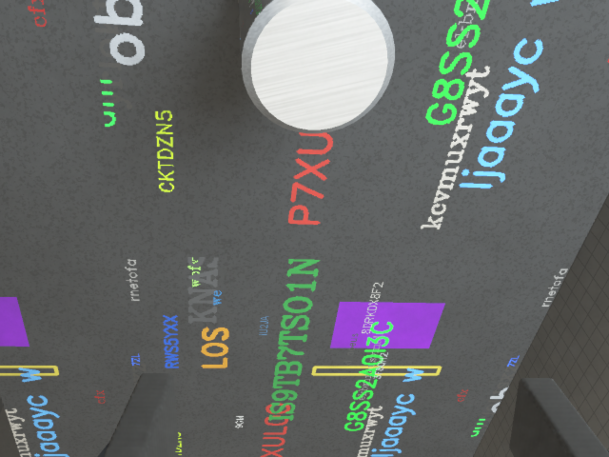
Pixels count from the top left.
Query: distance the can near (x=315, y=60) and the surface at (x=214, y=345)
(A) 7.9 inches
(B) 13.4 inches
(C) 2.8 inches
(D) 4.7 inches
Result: B
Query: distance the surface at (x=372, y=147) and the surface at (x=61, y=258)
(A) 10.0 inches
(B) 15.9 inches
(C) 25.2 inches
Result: A
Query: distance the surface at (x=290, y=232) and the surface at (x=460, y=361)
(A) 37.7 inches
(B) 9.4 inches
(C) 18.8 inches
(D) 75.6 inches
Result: B
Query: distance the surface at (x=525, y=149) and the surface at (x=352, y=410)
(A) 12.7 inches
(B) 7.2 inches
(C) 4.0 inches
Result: A
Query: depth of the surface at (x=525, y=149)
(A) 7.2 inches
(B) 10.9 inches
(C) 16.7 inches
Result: C
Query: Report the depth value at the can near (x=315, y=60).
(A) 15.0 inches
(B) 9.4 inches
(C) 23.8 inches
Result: B
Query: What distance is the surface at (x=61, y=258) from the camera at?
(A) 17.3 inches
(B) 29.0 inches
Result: A
